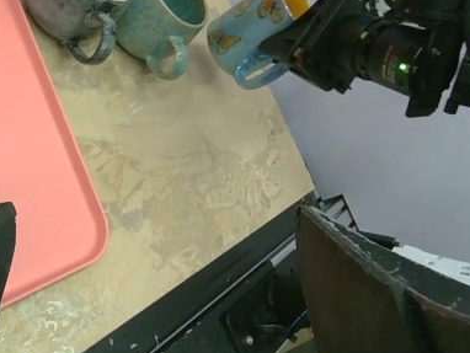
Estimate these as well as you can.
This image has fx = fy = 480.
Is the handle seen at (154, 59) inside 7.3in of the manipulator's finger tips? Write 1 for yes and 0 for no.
0
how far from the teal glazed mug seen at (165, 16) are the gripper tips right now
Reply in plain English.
Estimated at 15.2in.
